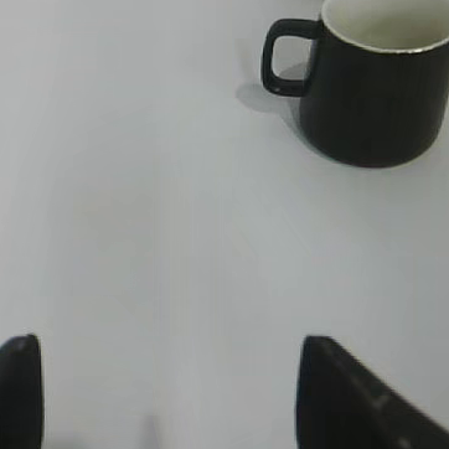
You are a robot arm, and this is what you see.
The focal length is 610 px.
In the photo, the black cup is found to the right of the gripper.
Along the gripper's pointing direction, the black cup lies ahead of the fingertips by 255 mm.
